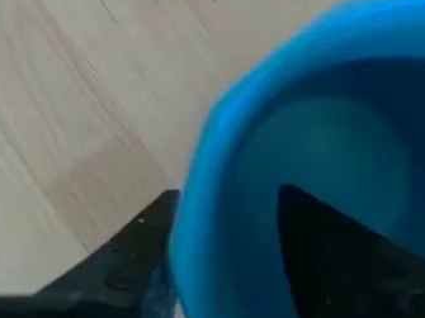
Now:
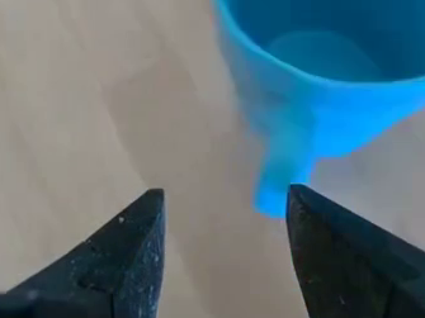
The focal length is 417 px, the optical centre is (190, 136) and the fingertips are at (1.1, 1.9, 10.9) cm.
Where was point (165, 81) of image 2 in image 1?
[119, 166]
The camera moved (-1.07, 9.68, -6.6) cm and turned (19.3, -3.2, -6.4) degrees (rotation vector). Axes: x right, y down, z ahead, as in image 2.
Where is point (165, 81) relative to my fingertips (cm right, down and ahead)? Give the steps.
Same point in image 1: (119, 166)
Lens distortion: small
Without the rotation = (119, 166) rotated by (-19.3, 3.2, 6.4) degrees = (127, 308)
Parallax in y = 308 − 81 = 227 px
Pixels from centre = 308 − 136 = 172 px
Depth = (focal length × move down − pixels from centre × move ahead) / parallax = (417 × 9.68 − 172 × (-6.6)) / 227 = (4036.56 − (-1135.2)) / 227 = 5171.76 / 227 = 22.8 cm
Right of the camera = (x − centre x) × depth / focal length = (165 − 190) × 22.8 / 417 = -1.4 cm
Down from the camera = (y − centre y) × depth / focal length = (81 − 136) × 22.8 / 417 = -3.0 cm
Offset = (right, down, depth) − fingertips = (-1.4, -3.0, 22.8) − (1.1, 1.9, 10.9) = (-2.5, -4.9, 11.9) cm
Would the fingertips close on that exact spot? no
